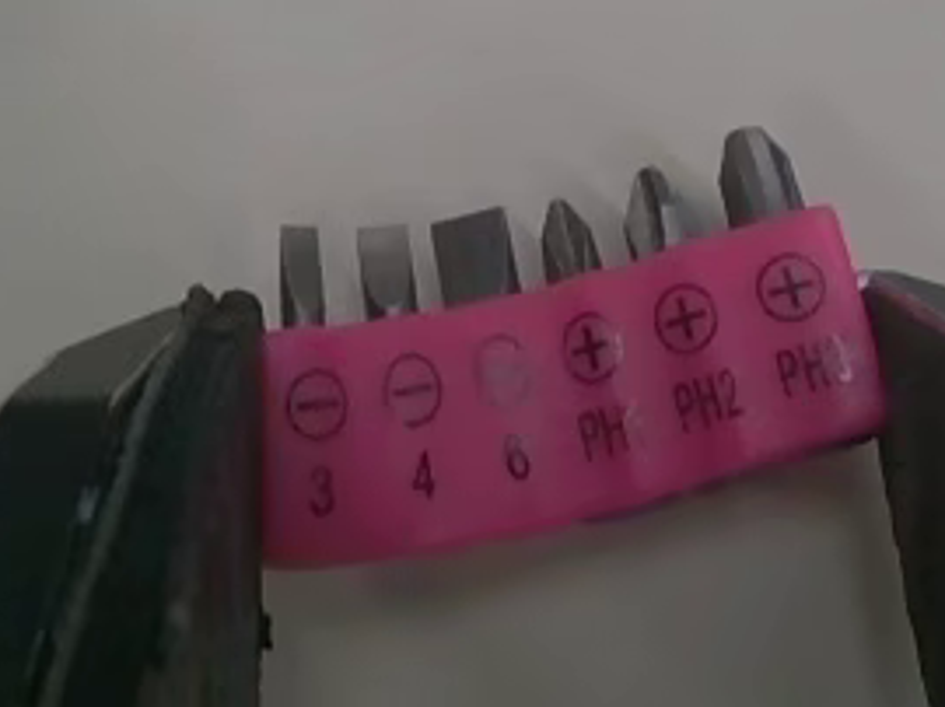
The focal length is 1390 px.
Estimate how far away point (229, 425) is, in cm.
8.3
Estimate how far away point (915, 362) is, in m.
0.09
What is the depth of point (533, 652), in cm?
10.5
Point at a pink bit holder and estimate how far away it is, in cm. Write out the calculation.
Pixel: (547, 379)
Opposite edges: (535, 291), (588, 520)
Size in the image = √((588 - 535)² + (520 - 291)²) = 235 px
Actual size ≈ 1.6 cm
Depth = focal length · actual size / size in the image = 1390 · 1.6 / 235 = 9.5 cm
